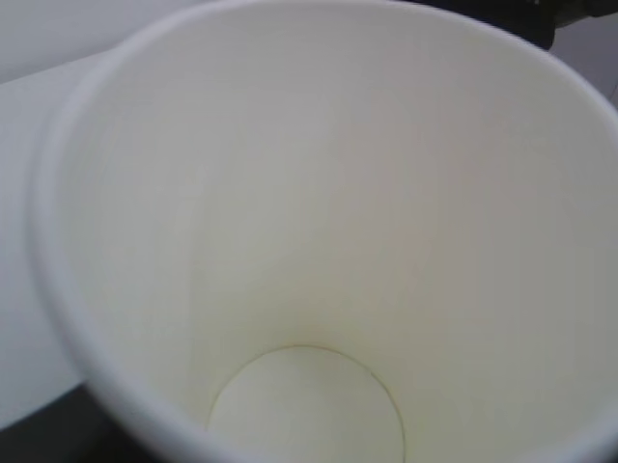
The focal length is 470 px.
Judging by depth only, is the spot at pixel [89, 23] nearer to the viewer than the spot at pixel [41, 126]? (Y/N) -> N.
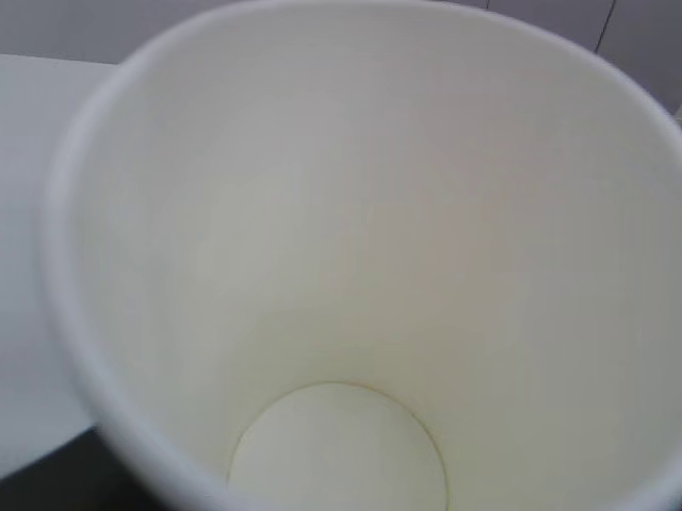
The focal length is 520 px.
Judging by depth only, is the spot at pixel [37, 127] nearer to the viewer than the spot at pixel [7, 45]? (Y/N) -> Y.
